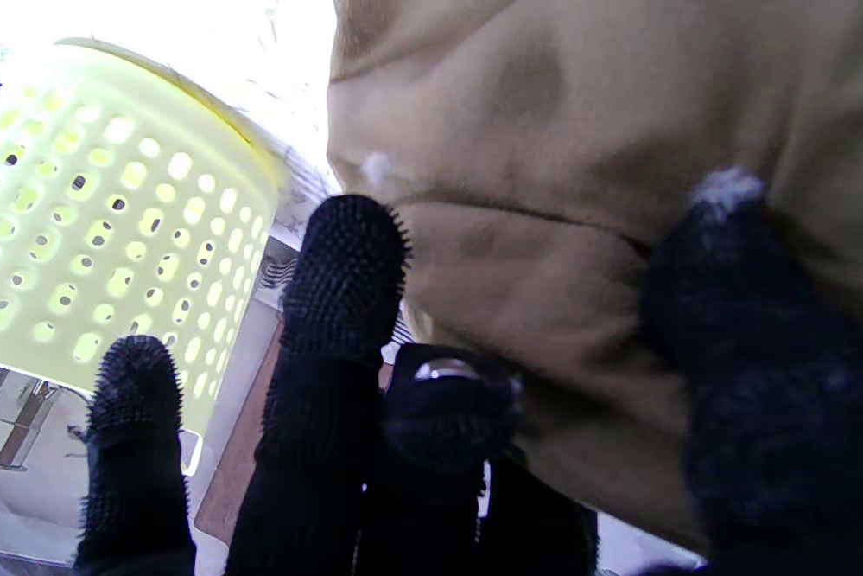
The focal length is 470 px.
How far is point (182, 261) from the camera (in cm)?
25.8
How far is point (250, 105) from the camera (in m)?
0.259
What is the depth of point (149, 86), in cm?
25.1
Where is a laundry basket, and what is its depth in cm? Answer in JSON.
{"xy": [69, 236], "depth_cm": 22.7}
